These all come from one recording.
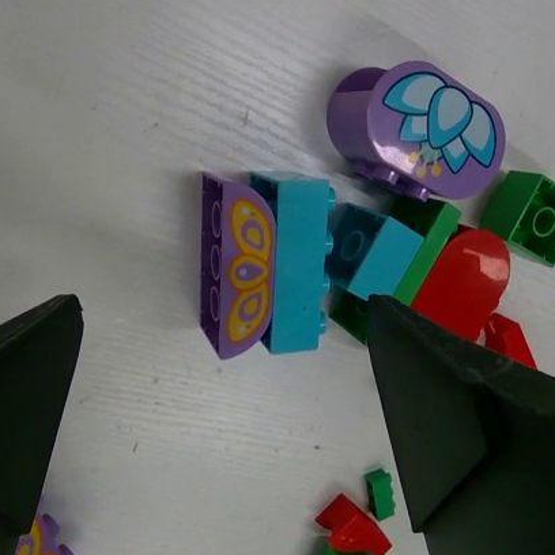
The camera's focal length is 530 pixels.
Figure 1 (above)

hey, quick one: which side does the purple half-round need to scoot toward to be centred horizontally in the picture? Left.
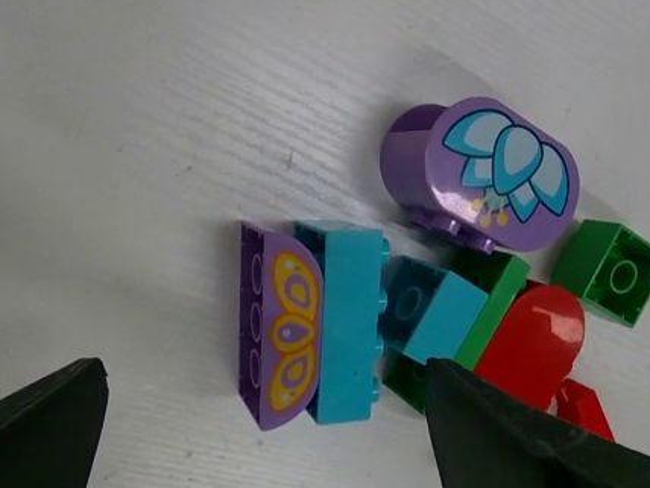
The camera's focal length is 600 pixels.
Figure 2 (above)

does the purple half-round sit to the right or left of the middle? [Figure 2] Right.
